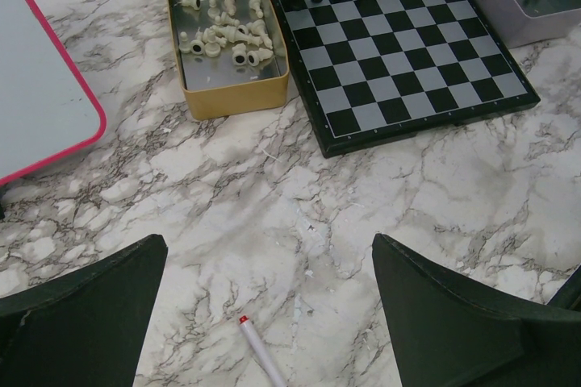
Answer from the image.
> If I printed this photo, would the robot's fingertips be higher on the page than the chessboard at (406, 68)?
No.
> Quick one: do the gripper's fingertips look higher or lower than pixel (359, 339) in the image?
Higher.
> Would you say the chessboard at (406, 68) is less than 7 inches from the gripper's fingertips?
No.
